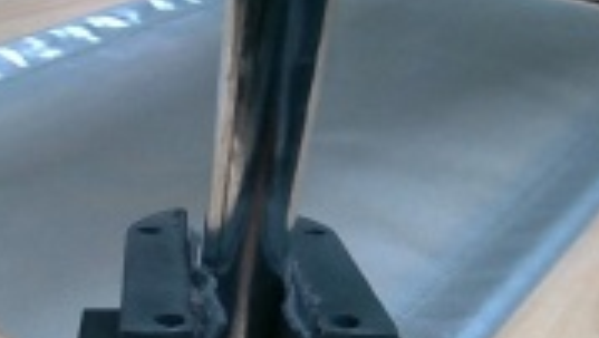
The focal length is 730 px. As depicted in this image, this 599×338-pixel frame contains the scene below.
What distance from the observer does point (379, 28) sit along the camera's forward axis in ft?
1.46

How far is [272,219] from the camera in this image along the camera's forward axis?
8.6 cm

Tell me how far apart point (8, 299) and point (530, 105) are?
0.877 ft

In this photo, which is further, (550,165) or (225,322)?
(550,165)

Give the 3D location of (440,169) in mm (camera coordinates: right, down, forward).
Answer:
(56, 1, 318)

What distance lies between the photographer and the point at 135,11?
0.43m

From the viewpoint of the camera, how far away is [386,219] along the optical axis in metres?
0.28

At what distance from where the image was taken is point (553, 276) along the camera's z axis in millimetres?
266

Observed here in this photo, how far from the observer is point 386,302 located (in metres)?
0.24

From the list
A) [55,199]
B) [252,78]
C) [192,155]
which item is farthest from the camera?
[192,155]

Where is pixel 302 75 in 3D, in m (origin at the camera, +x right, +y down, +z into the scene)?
(0.000, -0.010, 0.079)

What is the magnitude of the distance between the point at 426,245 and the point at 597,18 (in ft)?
0.94

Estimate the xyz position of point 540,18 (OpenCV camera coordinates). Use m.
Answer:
(0.141, -0.090, 0.486)

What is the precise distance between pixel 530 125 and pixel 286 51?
30.3cm

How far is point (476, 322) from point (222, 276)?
0.17m

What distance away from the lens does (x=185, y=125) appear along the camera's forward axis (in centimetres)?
32.2

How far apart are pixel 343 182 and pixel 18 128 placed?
13.9 centimetres

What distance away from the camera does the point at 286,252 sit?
90 millimetres

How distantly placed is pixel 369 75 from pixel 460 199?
0.357ft

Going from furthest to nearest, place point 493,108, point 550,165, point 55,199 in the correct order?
point 493,108, point 550,165, point 55,199

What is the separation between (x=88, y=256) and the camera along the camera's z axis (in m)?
0.24

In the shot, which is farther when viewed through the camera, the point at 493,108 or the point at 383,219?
the point at 493,108

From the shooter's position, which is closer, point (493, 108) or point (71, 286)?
point (71, 286)
